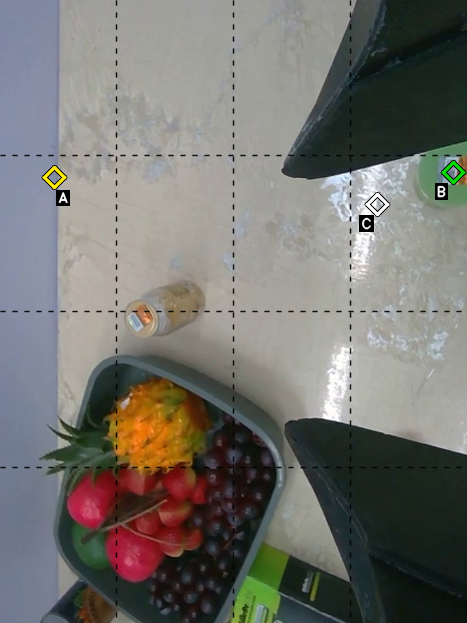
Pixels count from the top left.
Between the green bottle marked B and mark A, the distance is 0.463 m.
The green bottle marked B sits 0.270 m from the camera.
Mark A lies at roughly 0.527 m from the camera.
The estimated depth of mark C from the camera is 0.392 m.
